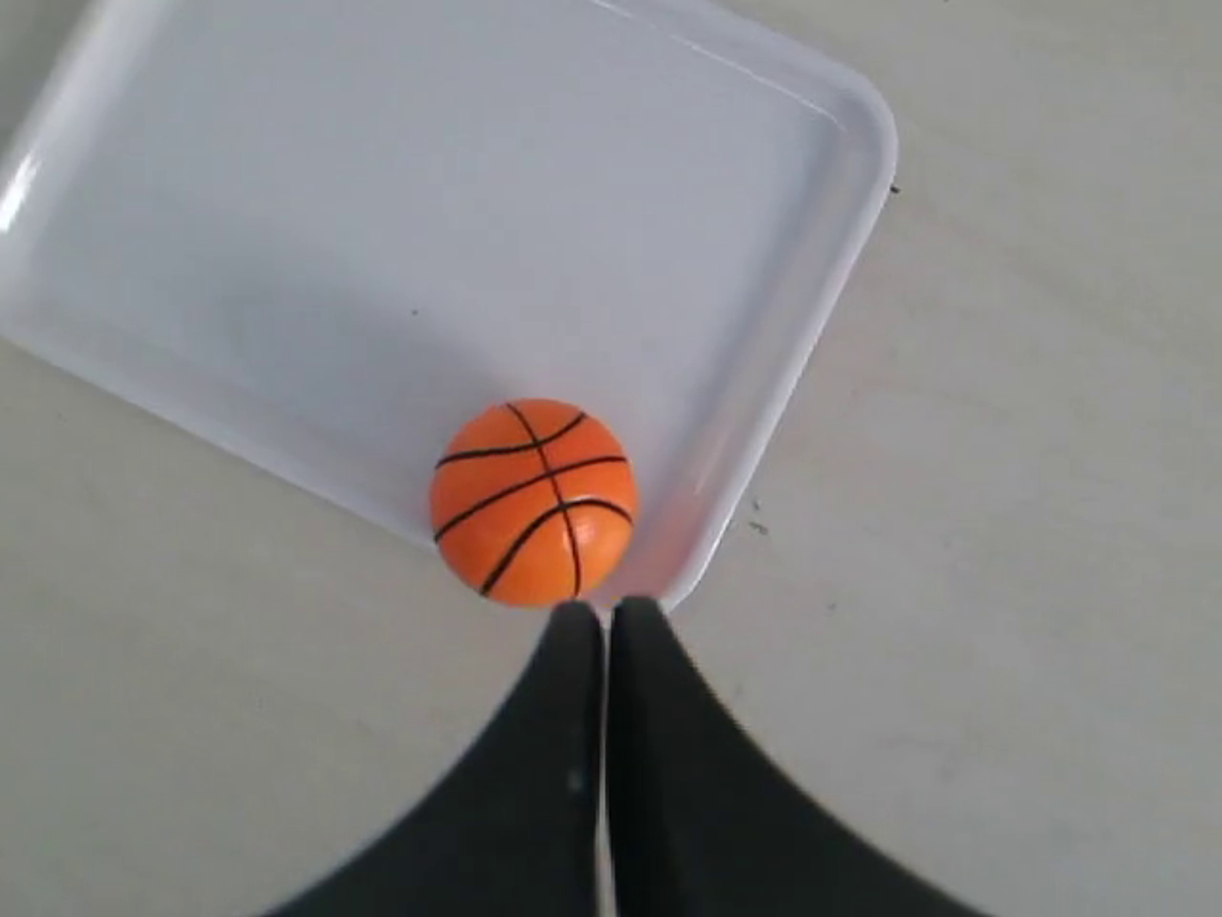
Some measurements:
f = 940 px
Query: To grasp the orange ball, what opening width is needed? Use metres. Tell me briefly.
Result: 0.057 metres or so.
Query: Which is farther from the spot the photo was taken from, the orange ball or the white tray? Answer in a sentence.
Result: It's the white tray.
